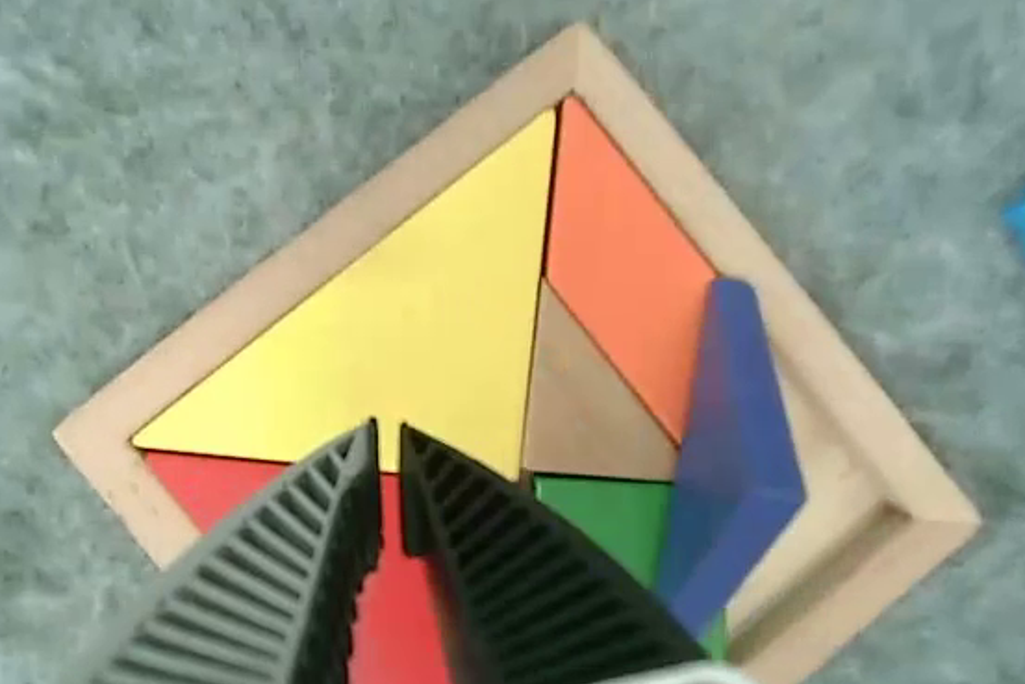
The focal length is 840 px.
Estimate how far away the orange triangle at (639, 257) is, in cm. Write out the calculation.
Real size ≈ 2.4 cm
Opposite edges: (570, 312), (679, 226)
Size in the image = √((679 − 570)² + (312 − 226)²) = 139 px
Depth = focal length × real size ÷ size in the image = 840 × 2.4 ÷ 139 = 14.5 cm
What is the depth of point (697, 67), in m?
0.155
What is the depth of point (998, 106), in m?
0.157
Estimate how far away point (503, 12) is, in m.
0.153
